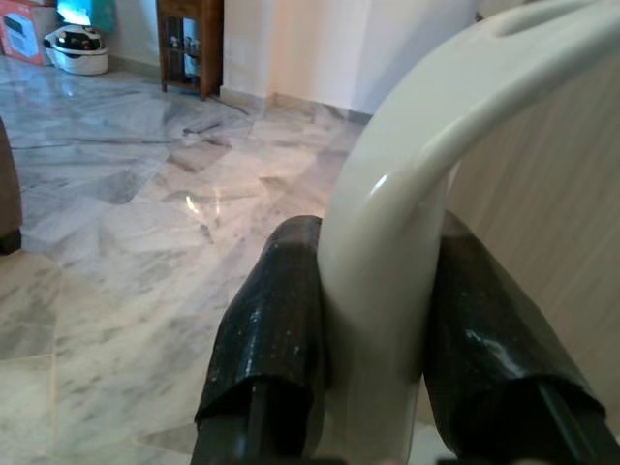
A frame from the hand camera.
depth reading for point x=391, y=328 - 6.7 cm
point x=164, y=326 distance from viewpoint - 105.9 cm
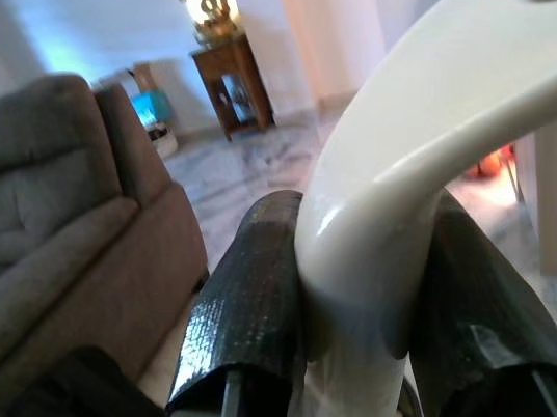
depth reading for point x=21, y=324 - 94.8 cm
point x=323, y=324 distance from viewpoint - 6.8 cm
